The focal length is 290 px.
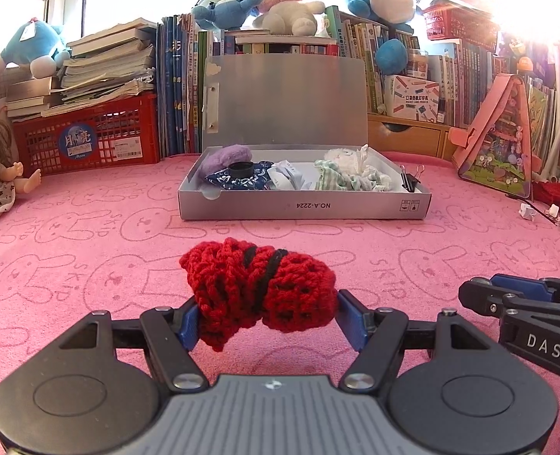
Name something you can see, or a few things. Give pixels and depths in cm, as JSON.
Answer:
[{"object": "pink bunny cloth", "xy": [81, 255], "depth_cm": 24.6}, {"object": "black binder clip", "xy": [410, 179], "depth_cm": 36.5}, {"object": "grey box", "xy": [302, 208], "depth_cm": 31.7}, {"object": "red basket", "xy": [89, 138], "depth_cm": 49.0}, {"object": "blue patterned cloth", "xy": [236, 177], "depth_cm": 35.4}]

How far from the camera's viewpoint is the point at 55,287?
202 mm

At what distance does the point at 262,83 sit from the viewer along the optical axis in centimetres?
51.0

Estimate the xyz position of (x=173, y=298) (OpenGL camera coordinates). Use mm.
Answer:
(-82, -55, -208)

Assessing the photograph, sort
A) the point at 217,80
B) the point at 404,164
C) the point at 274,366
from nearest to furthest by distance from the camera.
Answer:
the point at 274,366 < the point at 217,80 < the point at 404,164

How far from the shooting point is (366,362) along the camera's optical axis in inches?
2.68

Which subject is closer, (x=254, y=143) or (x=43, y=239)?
(x=43, y=239)

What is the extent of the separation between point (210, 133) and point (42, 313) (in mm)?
426

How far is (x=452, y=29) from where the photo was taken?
49.6 cm

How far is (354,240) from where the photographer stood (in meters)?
0.288

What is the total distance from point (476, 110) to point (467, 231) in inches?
19.62

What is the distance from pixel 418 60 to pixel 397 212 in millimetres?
441

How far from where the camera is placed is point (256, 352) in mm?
170

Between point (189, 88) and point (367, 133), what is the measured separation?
0.357m

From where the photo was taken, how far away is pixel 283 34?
520mm

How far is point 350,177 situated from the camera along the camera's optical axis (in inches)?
13.26

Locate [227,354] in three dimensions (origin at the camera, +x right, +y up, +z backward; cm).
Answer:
(-3.3, -8.0, -16.7)

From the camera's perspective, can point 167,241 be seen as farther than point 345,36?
No
